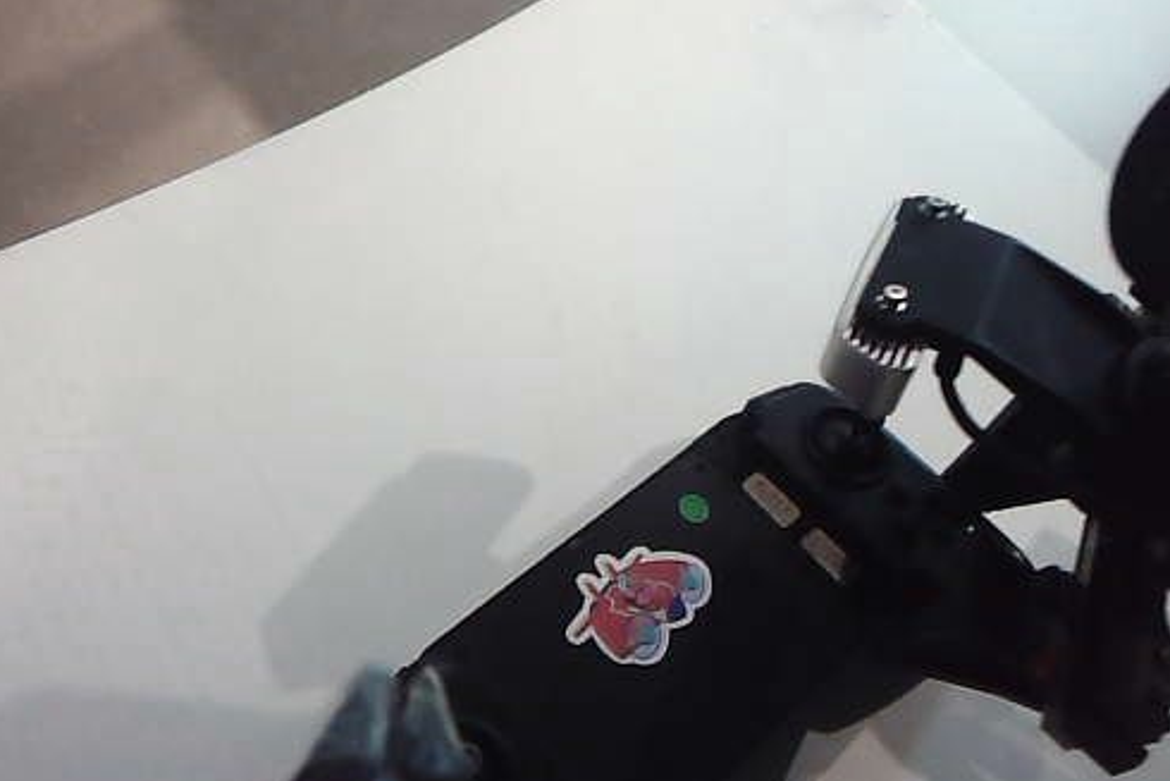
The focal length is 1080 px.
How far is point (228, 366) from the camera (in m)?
0.38
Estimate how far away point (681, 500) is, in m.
0.36
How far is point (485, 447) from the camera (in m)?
0.38
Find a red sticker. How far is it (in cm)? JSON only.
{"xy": [643, 593], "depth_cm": 33.5}
